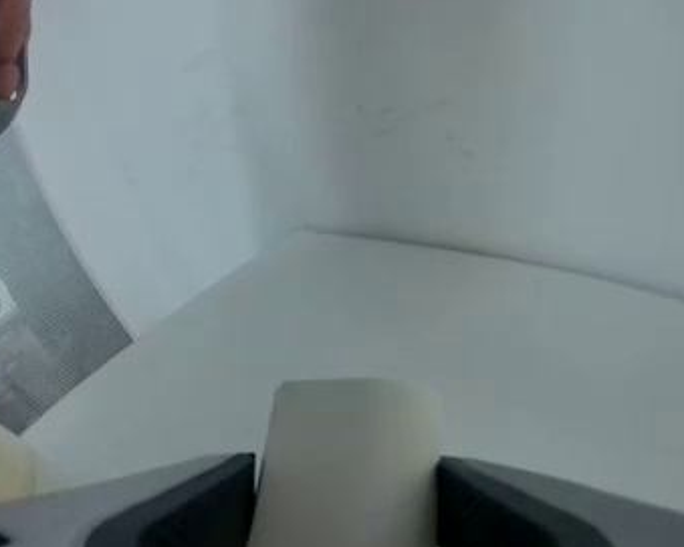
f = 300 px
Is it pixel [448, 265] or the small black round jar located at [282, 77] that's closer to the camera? I can't see the small black round jar here.
Can you see the tabletop? Yes.
